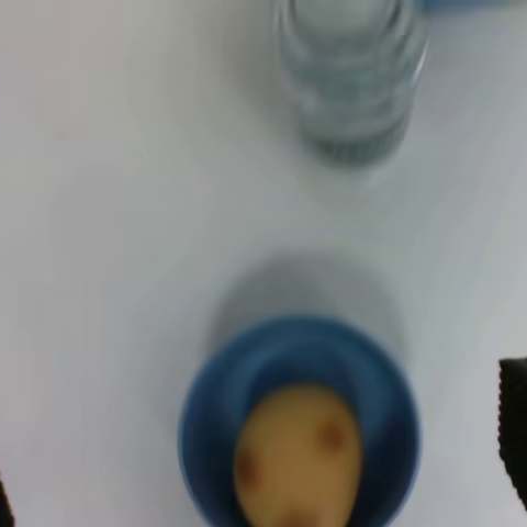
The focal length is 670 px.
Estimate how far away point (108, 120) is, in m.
0.419
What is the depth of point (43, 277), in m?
0.415
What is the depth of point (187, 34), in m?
0.417
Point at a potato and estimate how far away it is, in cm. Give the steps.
Position in the image: (299, 455)
Endpoints: (234, 455), (361, 455)
Size in the image = 361 - 234 = 127 px
Real size ≈ 6.3 cm
Depth = focal length * real size / size in the image = 670 * 6.3 / 127 = 33.2 cm
